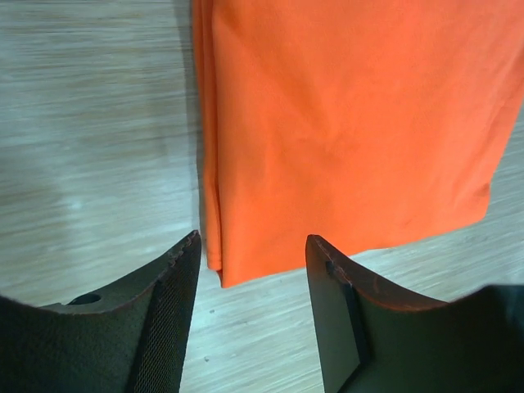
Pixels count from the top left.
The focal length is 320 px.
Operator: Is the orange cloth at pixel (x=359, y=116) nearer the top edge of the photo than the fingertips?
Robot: yes
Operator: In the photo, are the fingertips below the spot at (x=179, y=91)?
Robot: yes
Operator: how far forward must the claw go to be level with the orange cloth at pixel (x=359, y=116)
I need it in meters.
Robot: about 0.073 m
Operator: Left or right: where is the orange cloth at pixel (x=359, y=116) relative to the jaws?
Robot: right
